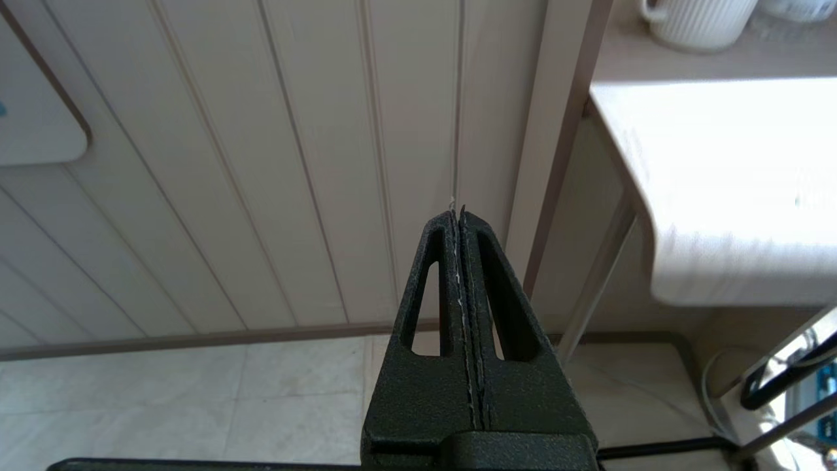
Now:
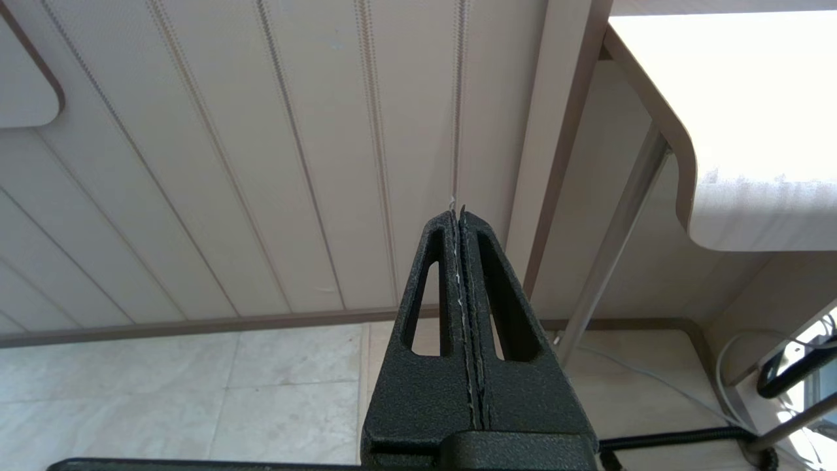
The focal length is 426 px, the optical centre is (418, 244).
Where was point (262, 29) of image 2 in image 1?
[276, 76]
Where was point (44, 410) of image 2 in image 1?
[62, 420]
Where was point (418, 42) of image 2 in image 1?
[419, 87]
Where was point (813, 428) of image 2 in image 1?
[793, 438]
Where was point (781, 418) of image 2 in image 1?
[762, 429]
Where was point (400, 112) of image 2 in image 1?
[402, 147]
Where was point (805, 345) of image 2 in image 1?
[784, 362]
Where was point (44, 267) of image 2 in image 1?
[63, 285]
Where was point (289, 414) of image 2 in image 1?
[296, 424]
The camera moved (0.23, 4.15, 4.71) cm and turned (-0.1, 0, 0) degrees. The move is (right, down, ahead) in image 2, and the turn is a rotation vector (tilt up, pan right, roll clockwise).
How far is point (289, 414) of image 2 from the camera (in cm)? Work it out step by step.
Match in image 1: (296, 424)
Lens distortion: small
Corrected for the turn = (296, 424) rotated by (0.1, 0, 0) degrees = (296, 423)
Disparity in y = 423 - 414 = 9 px, too small to triangulate
Depth ~ 90.5 cm
